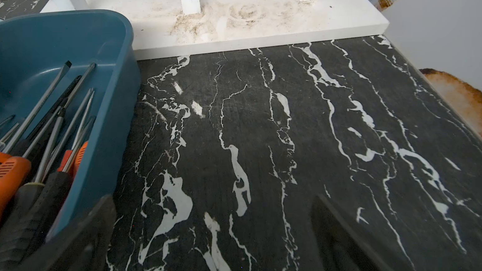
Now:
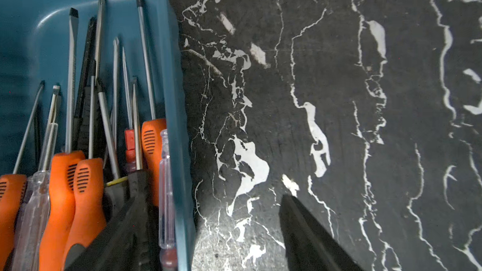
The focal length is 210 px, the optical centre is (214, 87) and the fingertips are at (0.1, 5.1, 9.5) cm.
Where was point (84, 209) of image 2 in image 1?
out of view
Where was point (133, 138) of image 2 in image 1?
[69, 155]
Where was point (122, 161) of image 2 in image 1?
[50, 173]
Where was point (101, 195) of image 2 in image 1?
[12, 193]
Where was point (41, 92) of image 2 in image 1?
[7, 121]
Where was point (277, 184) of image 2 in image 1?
[198, 223]
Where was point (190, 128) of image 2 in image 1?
[126, 161]
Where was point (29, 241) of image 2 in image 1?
out of view
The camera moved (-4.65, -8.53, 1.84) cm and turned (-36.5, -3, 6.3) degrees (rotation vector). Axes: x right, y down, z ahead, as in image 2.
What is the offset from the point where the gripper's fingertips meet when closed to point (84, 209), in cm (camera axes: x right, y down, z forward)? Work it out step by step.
Same point in image 1: out of view, so can't triangulate
Depth by eye ≈ 13.3 cm
Right of the camera ≈ -8.3 cm
Down from the camera ≈ 7.3 cm
From the fingertips = (right, down, depth) - fingertips = (-8.3, 7.3, 13.3) - (0.1, 5.1, 9.5) = (-8.4, 2.2, 3.8) cm
Between the fingers? no
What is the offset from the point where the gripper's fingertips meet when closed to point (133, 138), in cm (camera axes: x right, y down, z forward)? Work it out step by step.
Same point in image 1: (69, 155)
Lens distortion: small
Corrected for the turn = (69, 155) rotated by (36.5, 3, -6.3) degrees = (88, 31)
Shift in y = 31 - 138 = -107 px
Pixels from centre = 31 - 87 = -56 px
Depth = (focal length × move down - pixels from centre × move ahead) / shift = (210 × (-8.53) - (-56) × 1.84) / (-107) = (-1791.3 - (-103.04)) / (-107) = -1688.26 / (-107) = 15.8 cm
Right of the camera ≈ -6.1 cm
Down from the camera ≈ 3.6 cm
From the fingertips = (right, down, depth) - fingertips = (-6.1, 3.6, 15.8) - (0.1, 5.1, 9.5) = (-6.2, -1.5, 6.3) cm
Between the fingers? no
